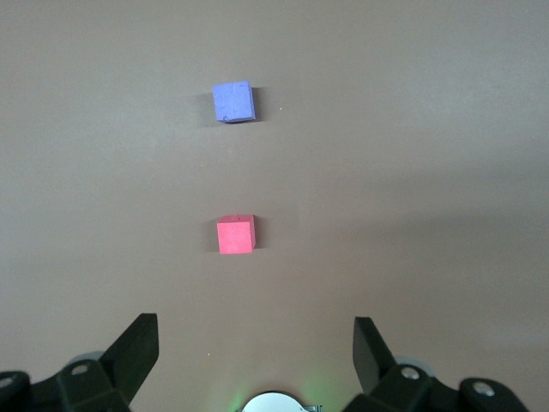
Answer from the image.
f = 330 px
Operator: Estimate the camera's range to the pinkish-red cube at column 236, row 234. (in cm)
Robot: About 60.5 centimetres.
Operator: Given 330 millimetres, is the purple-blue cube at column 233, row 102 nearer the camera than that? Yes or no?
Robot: No.
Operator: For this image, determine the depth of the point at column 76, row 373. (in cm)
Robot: About 10.6 centimetres.
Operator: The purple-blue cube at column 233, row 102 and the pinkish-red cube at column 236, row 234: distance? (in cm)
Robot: About 23.0 centimetres.
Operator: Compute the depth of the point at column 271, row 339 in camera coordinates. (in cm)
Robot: About 70.6 centimetres.
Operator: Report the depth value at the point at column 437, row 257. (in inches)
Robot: About 25.9 inches.
